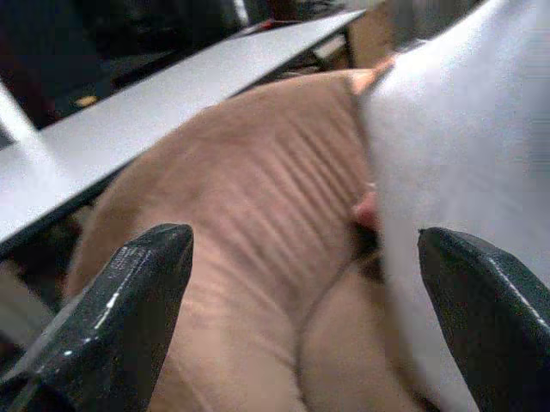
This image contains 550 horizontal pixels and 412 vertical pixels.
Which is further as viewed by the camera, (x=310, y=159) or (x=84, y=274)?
(x=310, y=159)

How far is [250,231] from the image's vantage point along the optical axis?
20.91 inches

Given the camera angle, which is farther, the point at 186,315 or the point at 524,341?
the point at 186,315

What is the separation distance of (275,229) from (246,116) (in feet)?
0.677

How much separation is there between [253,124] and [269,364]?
38.3 centimetres

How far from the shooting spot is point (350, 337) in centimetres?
55.7

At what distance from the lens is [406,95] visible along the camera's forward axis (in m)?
0.313

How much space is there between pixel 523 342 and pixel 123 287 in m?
0.073

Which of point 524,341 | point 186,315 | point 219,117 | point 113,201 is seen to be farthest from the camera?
point 219,117

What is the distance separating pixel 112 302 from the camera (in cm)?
6.2

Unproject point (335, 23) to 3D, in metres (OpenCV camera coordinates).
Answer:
(0.174, -0.567, 1.074)

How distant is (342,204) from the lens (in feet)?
2.160

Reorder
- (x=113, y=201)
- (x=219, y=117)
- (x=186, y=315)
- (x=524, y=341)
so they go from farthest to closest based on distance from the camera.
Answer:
(x=219, y=117) → (x=113, y=201) → (x=186, y=315) → (x=524, y=341)

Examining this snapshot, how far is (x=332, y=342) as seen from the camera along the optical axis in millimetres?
560

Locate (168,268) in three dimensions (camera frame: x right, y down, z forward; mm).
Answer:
(-26, 14, 82)

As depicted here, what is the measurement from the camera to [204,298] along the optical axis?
40.2cm

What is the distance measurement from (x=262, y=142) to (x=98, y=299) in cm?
54.8

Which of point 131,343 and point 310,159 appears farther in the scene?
point 310,159

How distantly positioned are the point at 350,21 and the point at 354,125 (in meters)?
0.567

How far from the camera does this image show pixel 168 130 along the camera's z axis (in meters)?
0.645

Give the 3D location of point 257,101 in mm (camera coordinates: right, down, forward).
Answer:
(-40, -192, 638)

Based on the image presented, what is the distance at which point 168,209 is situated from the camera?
0.467 m

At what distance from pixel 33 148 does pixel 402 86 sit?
866mm
